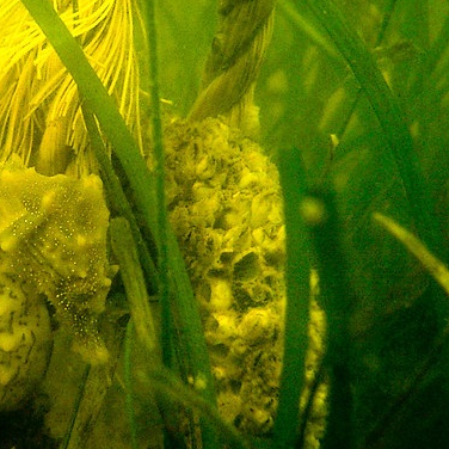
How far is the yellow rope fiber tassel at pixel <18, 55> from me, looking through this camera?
About 192 mm

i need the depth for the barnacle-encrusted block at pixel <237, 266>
About 192 mm

